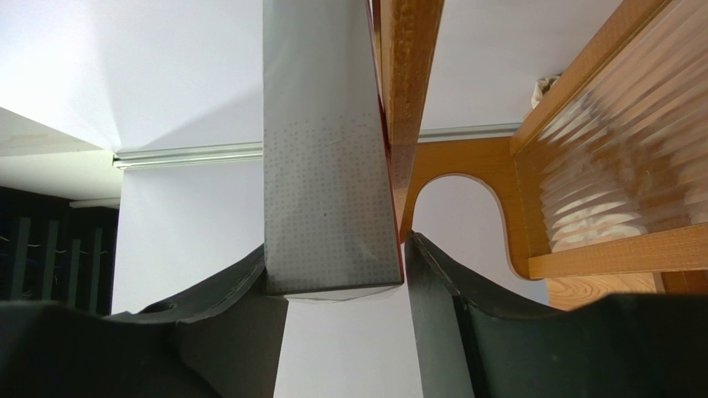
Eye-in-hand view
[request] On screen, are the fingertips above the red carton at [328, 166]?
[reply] no
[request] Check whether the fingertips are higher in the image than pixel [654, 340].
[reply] yes
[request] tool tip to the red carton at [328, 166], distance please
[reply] approximately 41 mm
